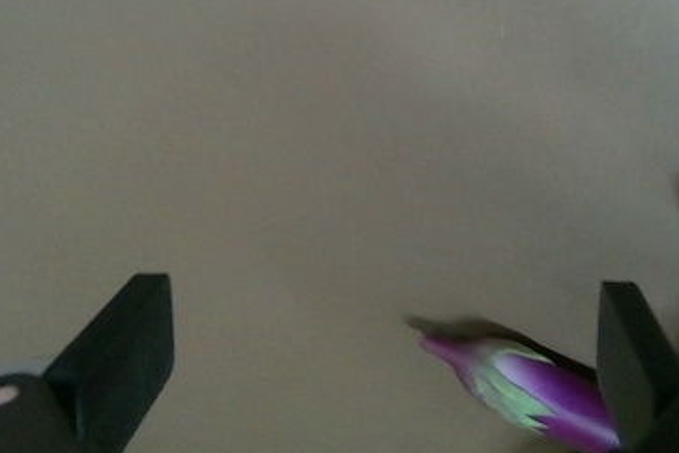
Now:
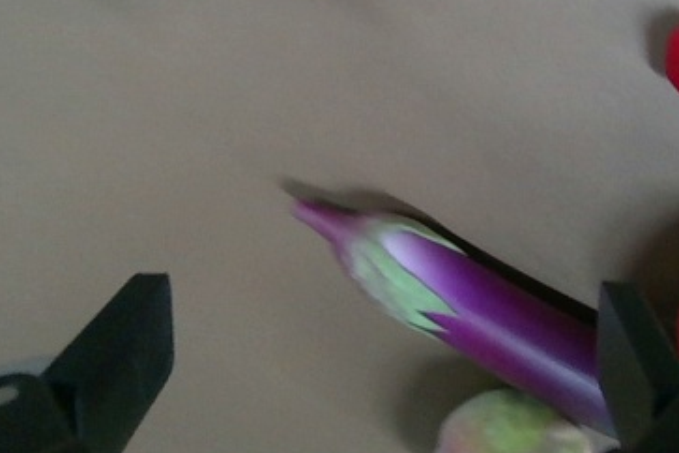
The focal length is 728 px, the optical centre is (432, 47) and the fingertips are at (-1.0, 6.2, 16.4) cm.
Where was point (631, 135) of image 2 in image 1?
[674, 264]
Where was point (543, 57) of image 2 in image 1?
[605, 214]
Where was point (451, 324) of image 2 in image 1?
[552, 422]
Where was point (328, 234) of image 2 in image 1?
[451, 361]
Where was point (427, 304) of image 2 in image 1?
[533, 409]
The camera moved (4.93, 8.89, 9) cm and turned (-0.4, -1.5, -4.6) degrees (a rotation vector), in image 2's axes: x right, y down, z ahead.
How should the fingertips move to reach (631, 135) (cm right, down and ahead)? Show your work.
Match in image 1: (674, 264)
Lens distortion: small
Corrected for the turn = (674, 264) rotated by (0.4, 1.5, 4.6) degrees = (677, 280)
Parallax in y = 280 - 135 = 145 px
Pixels from centre = 280 - 47 = 233 px
Depth = (focal length × move down - pixels from centre × move ahead) / parallax = (728 × 8.89 - 233 × 9) / 145 = (6471.92 - 2097) / 145 = 4374.92 / 145 = 30.2 cm
Right of the camera = (x - centre x) × depth / focal length = (631 - 432) × 30.2 / 728 = 8.3 cm
Down from the camera = (y - centre y) × depth / focal length = (135 - 47) × 30.2 / 728 = 3.7 cm
From the fingertips = (right, down, depth) - fingertips = (8.3, 3.7, 30.2) - (-1.0, 6.2, 16.4) = (9.3, -2.5, 13.8) cm
Between the fingers? no
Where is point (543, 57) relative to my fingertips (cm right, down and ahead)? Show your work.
Match in image 1: (605, 214)
Lens distortion: small
Corrected for the turn = (605, 214) rotated by (0.4, 1.5, 4.6) degrees = (611, 224)
Parallax in y = 224 - 57 = 167 px
Pixels from centre = 224 - 47 = 177 px
Depth = (focal length × move down - pixels from centre × move ahead) / parallax = (728 × 8.89 - 177 × 9) / 167 = (6471.92 - 1593) / 167 = 4878.92 / 167 = 29.2 cm
Right of the camera = (x - centre x) × depth / focal length = (543 - 432) × 29.2 / 728 = 4.5 cm
Down from the camera = (y - centre y) × depth / focal length = (57 - 47) × 29.2 / 728 = 0.4 cm
From the fingertips = (right, down, depth) - fingertips = (4.5, 0.4, 29.2) - (-1.0, 6.2, 16.4) = (5.5, -5.8, 12.8) cm
Between the fingers? no
